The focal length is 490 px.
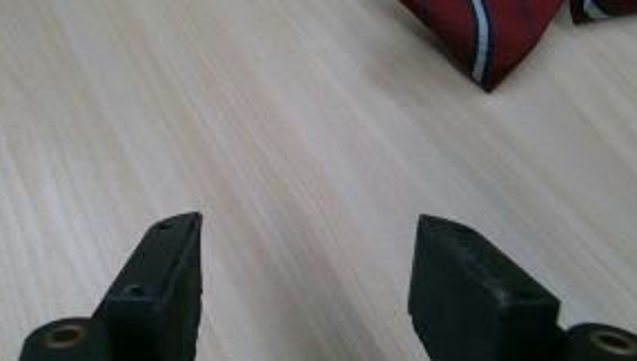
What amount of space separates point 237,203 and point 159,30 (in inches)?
3.37

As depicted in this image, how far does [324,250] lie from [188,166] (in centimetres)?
5.8

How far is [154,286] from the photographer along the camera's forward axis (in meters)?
0.071

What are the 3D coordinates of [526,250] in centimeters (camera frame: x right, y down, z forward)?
(6.6, 2.3, 16.2)

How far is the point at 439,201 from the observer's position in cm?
16.9

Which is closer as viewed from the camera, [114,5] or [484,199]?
[484,199]

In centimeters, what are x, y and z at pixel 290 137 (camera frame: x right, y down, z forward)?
(-1.1, -1.6, 17.9)

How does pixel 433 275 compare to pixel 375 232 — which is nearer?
pixel 433 275

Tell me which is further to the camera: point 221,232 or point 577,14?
point 577,14

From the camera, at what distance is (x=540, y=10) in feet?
0.598

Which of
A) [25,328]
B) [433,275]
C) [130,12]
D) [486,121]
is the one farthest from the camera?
[130,12]

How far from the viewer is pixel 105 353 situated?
6.0cm

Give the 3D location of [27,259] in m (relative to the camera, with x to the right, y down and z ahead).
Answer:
(-0.104, 0.028, 0.160)

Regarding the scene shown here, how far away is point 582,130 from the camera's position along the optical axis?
0.587ft

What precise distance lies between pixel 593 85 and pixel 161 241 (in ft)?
0.545

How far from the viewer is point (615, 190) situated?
6.70 inches

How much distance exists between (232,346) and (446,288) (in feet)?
0.282

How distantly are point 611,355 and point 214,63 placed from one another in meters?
0.163

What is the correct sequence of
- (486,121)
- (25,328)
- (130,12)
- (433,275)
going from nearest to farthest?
(433,275)
(25,328)
(486,121)
(130,12)

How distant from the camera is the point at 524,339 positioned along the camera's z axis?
7.2 centimetres

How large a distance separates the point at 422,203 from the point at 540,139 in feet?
0.156

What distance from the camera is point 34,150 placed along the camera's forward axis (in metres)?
0.177

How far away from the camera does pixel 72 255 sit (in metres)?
0.161
